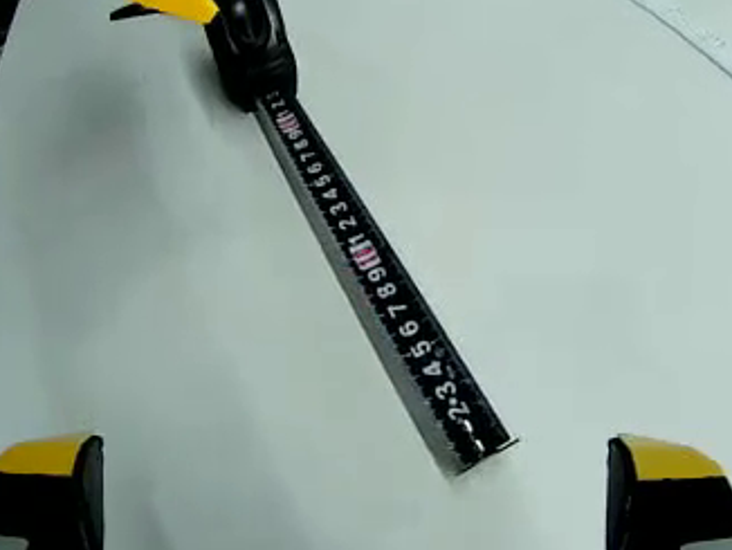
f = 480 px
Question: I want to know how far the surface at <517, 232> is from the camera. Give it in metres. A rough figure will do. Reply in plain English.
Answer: Roughly 0.22 m.

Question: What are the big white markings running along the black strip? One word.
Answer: Numbers

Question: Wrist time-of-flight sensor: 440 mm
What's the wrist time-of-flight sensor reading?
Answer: The wrist time-of-flight sensor reads 440 mm.

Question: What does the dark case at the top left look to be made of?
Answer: Black plastic, by the look of it

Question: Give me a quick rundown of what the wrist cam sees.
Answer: A tape measure is lying on a pale, mostly bare surface with its black blade pulled out diagonally toward the camera. Its case is at the upper left, with a bit of yellow next to it. Two black and yellow gripper fingers show at the bottom left and right corners, open and holding nothing.

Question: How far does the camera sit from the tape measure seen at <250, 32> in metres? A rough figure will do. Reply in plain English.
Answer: Somewhere near 0.24 m.

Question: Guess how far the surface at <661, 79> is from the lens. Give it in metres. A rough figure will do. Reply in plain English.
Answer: The camera is 0.27 m from the surface at <661, 79>.

